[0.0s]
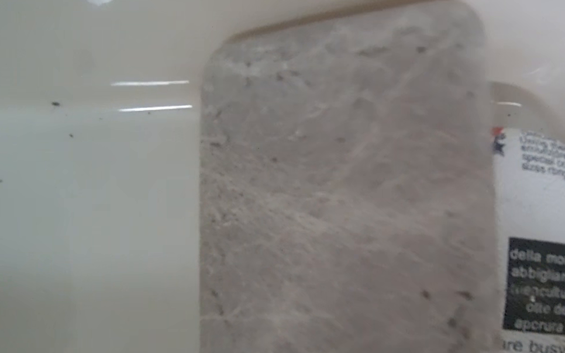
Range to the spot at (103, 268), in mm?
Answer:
Roughly 129 millimeters.
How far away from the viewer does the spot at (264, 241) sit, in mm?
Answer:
Looks like 86 millimeters.
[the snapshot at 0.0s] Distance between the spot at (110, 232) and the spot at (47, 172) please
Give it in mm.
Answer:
It's about 23 millimeters.
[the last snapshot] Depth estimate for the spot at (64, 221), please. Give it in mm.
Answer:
Roughly 130 millimeters from the viewpoint.
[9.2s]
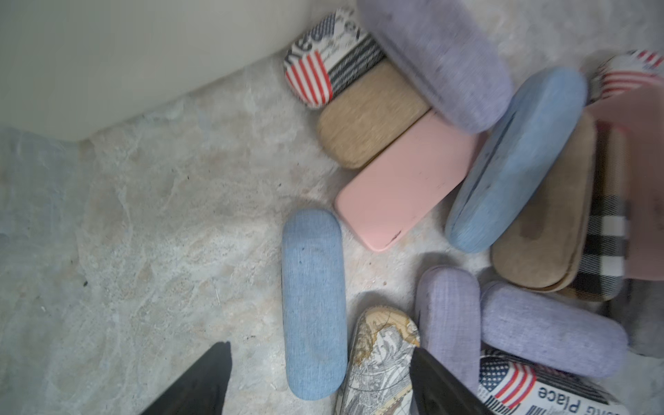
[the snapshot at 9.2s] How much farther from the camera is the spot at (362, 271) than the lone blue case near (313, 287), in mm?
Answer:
Something like 36 millimeters.
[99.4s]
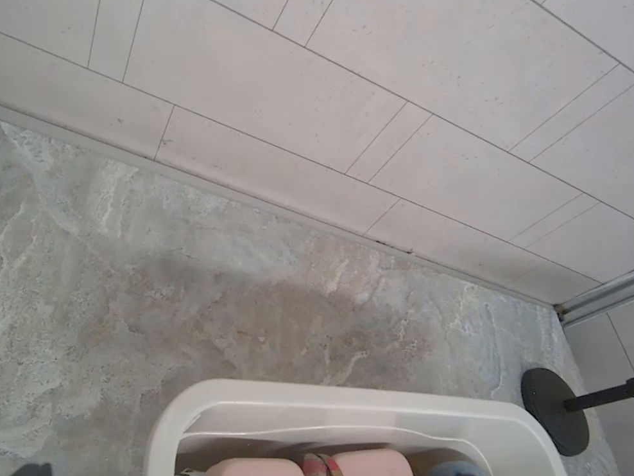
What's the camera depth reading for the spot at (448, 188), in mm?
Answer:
Its depth is about 607 millimeters.
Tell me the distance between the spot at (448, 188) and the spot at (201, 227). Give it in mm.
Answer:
Best guess: 334 millimeters.
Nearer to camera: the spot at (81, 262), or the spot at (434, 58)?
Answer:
The spot at (81, 262) is closer to the camera.
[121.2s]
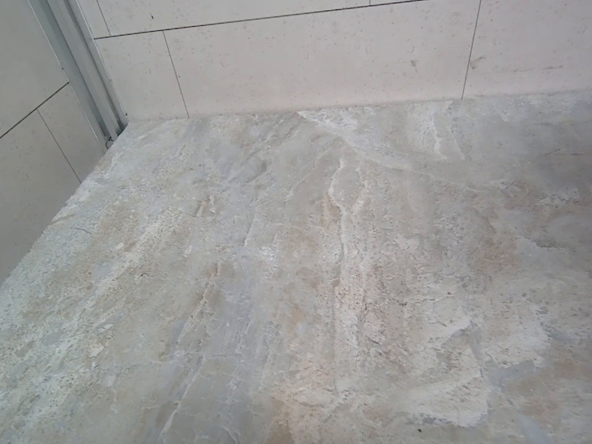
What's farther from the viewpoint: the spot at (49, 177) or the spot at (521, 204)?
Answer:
It's the spot at (49, 177).
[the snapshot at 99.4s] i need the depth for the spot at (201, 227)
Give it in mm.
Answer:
It's about 485 millimeters away.
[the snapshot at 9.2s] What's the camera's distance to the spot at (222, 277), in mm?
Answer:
The depth is 229 millimeters.
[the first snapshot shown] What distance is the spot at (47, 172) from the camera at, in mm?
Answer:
The camera is 130 millimeters from the spot at (47, 172).
